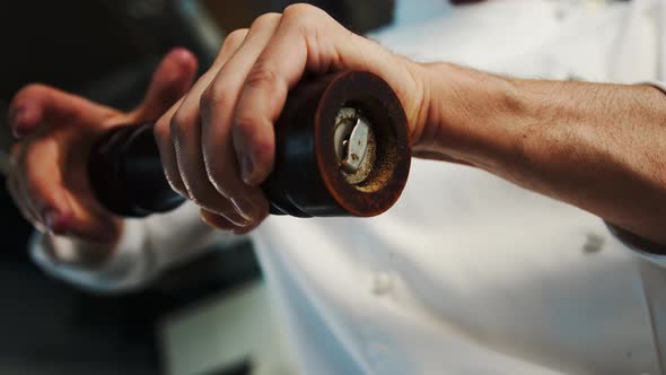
Distance of the wooden pepper mill @ (308, 155) from the lens? Roughly 312 mm
Out of the point at (362, 149) and the point at (623, 197), which one is the farther away? The point at (623, 197)
I want to know how far the point at (630, 128) is from the camera. Roughly 428 mm
please estimate depth for the point at (638, 201) Roughly 429 mm
